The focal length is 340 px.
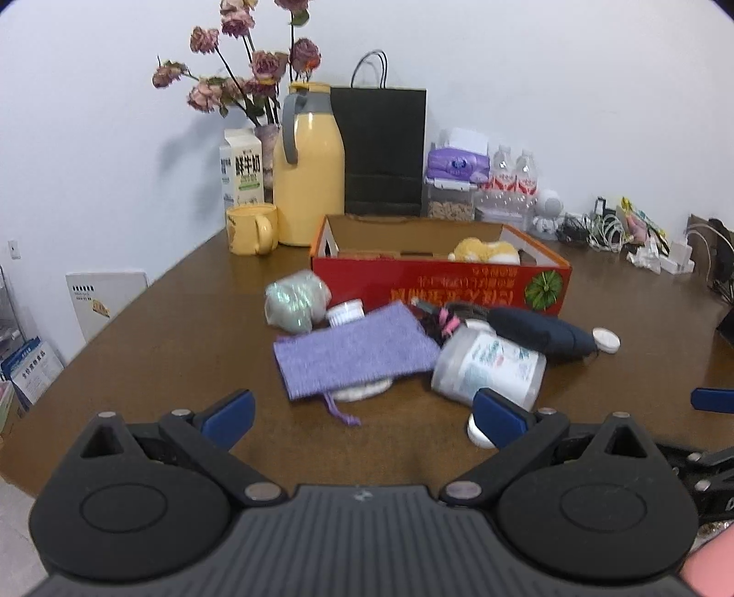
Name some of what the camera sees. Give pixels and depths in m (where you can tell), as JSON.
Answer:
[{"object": "navy case", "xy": [545, 332], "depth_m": 0.256}, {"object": "yellow mug", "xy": [252, 229], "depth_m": 0.561}, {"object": "black paper bag", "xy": [383, 152], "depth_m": 0.689}, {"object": "yellow plush toy", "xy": [486, 253]}, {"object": "milk carton", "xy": [242, 167], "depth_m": 0.635}, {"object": "yellow thermos", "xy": [309, 174], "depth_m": 0.574}]

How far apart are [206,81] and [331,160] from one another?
1.022ft

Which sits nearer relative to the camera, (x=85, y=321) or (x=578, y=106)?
(x=578, y=106)

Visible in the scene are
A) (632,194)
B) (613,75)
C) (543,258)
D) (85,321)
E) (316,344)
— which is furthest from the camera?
(85,321)

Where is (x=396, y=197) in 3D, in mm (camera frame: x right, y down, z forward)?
(71, -242, 729)

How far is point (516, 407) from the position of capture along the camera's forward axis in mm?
110

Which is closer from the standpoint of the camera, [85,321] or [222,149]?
[222,149]

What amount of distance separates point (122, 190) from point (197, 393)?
2.980 feet

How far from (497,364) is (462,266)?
15.3 centimetres

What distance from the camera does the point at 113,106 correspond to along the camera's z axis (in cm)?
68.7

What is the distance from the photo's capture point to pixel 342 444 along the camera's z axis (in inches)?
9.09

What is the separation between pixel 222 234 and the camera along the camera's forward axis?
2.324 ft

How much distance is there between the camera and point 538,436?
78 mm

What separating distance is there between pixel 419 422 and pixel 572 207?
34.75 inches

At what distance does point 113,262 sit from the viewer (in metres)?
0.913

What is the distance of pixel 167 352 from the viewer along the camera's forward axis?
0.317m

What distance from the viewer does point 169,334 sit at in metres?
0.347

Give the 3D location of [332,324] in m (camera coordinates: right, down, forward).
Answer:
(-0.032, 0.018, 0.349)
